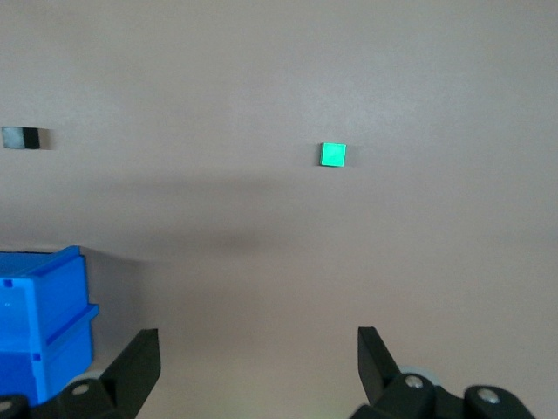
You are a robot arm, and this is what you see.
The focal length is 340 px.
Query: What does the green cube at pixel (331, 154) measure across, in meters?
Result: 0.040 m
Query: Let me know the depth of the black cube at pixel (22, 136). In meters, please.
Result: 0.561 m
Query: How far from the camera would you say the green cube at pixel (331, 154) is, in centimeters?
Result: 54.0 cm
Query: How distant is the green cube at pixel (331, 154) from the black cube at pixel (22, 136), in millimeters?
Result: 517 mm
